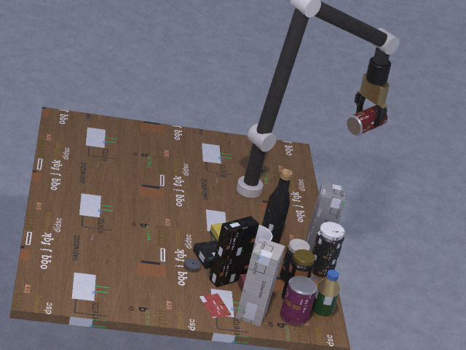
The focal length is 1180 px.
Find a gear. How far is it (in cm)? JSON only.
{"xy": [192, 265], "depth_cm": 311.3}
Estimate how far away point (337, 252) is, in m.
3.167
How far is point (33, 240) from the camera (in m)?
3.088
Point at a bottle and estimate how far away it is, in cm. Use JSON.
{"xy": [278, 206], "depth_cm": 320.1}
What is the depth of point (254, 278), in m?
2.911
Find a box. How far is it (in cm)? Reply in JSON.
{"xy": [205, 252], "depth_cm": 315.0}
